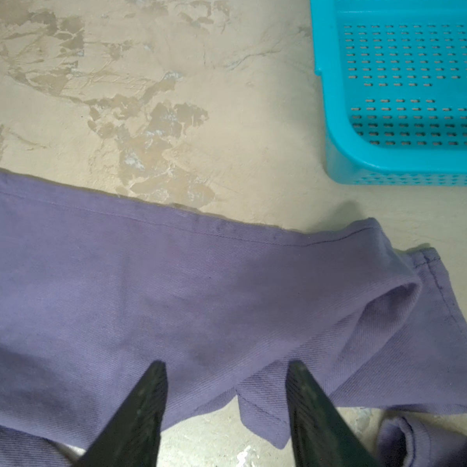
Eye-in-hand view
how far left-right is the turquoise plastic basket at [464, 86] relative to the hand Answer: 24.6 cm to the right.
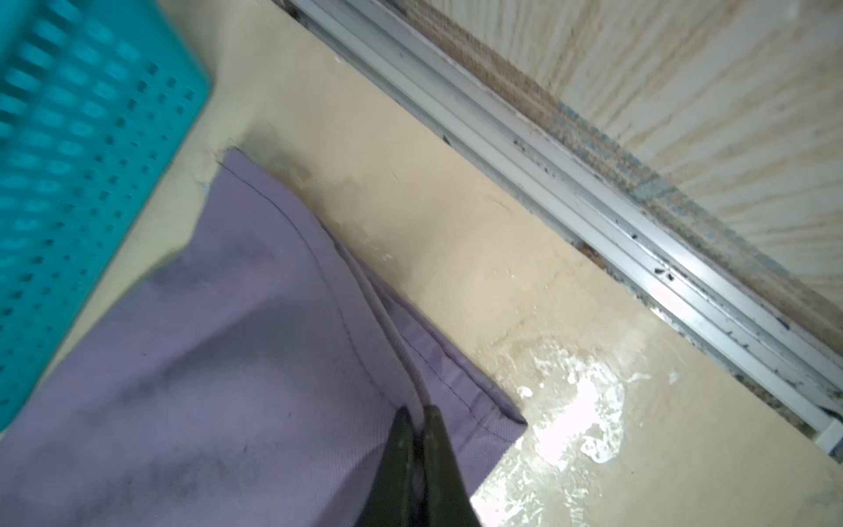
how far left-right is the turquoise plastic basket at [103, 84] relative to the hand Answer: 15.4 cm to the left.
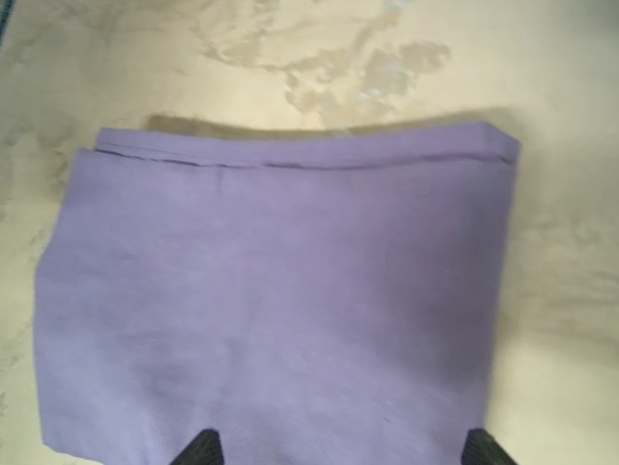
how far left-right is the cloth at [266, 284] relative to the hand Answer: 4.8 cm to the left.
